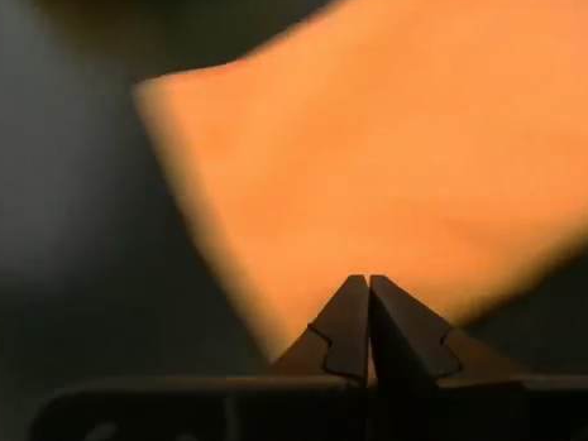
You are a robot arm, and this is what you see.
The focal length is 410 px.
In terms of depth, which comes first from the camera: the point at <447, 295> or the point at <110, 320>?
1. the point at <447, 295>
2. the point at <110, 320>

1.

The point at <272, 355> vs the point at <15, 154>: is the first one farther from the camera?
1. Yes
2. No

2.

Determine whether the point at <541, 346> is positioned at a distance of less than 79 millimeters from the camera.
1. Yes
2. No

2.

